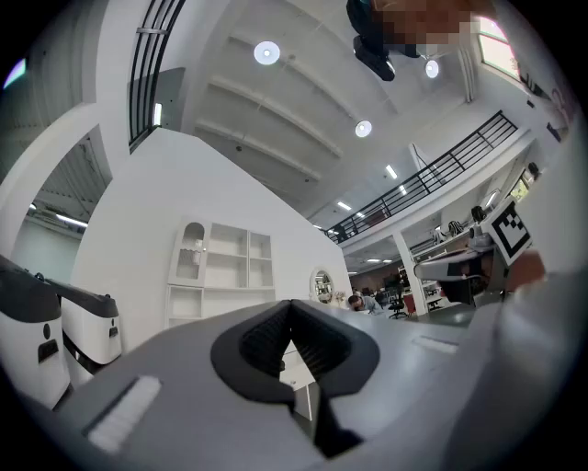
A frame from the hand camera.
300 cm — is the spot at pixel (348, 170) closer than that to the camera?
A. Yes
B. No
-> B.
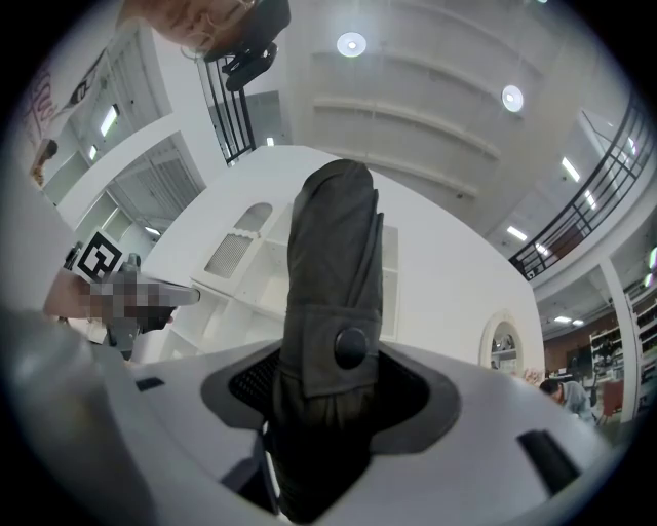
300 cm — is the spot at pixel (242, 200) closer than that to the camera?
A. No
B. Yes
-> B.
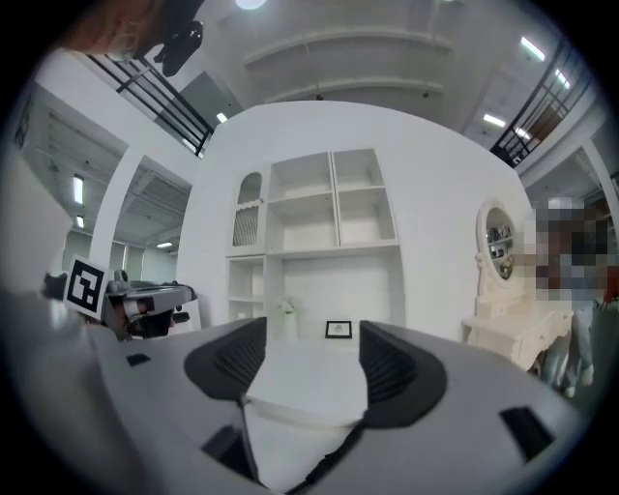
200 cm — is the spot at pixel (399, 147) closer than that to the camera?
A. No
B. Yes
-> B.
